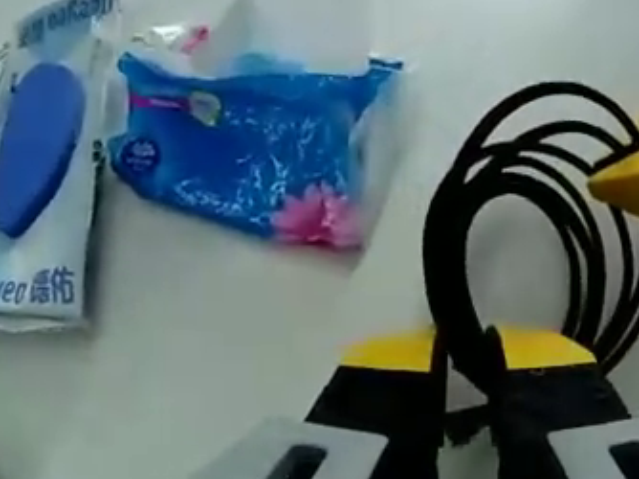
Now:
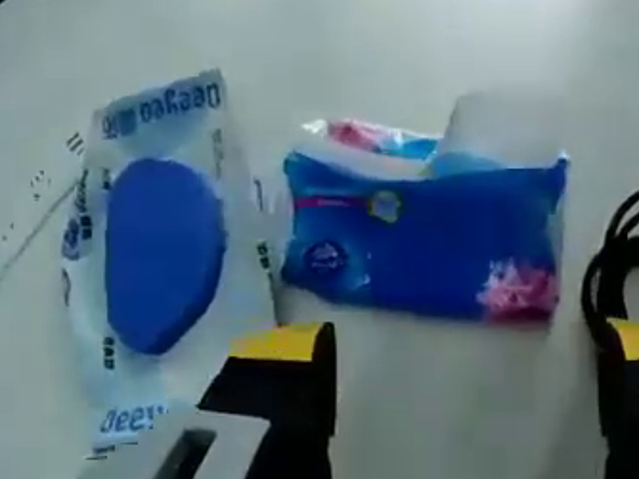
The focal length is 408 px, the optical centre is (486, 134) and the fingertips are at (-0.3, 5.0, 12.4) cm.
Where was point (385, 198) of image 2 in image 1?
[206, 100]
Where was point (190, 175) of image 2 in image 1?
[71, 78]
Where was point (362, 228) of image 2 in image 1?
[180, 129]
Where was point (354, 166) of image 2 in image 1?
[164, 64]
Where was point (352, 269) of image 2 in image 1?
[164, 168]
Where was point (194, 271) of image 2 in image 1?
[49, 163]
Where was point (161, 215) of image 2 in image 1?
[41, 114]
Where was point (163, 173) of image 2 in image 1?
[53, 76]
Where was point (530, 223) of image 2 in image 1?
[333, 136]
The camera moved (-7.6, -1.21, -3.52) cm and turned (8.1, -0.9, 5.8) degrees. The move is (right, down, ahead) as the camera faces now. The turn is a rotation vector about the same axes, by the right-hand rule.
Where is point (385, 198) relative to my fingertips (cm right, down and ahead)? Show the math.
Same point in image 1: (206, 100)
Lens distortion: too large to triangulate
Depth: about 18.6 cm
Right of the camera = (x - centre x) * depth / focal length = (385 - 486) * 18.6 / 408 = -4.6 cm
Down from the camera = (y - centre y) * depth / focal length = (198 - 134) * 18.6 / 408 = 2.9 cm
Offset = (right, down, depth) - fingertips = (-4.6, 2.9, 18.6) - (-0.3, 5.0, 12.4) = (-4.3, -2.1, 6.2) cm
Is that point where the fingertips would close? no
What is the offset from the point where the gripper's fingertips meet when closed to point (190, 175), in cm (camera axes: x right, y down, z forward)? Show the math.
Same point in image 1: (71, 78)
Lens distortion: too large to triangulate
Depth: about 17.5 cm
Right of the camera: about -15.8 cm
Down from the camera: about 2.2 cm
Offset = (right, down, depth) - fingertips = (-15.8, 2.2, 17.5) - (-0.3, 5.0, 12.4) = (-15.5, -2.8, 5.1) cm
Is that point where the fingertips would close? no
